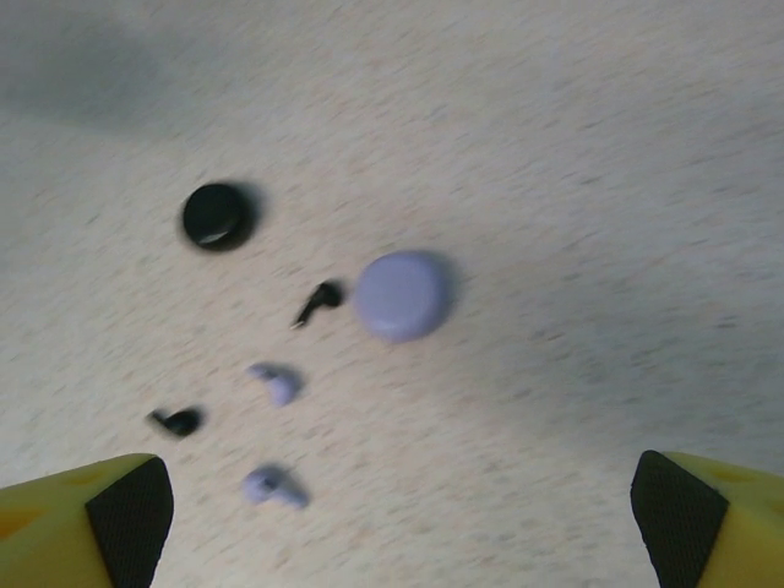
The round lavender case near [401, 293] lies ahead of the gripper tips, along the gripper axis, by 15.5 cm.
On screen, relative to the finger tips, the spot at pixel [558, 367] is higher.
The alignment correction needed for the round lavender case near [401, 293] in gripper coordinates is 0.2 cm right and 3.5 cm down.
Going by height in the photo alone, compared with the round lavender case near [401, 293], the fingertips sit lower.
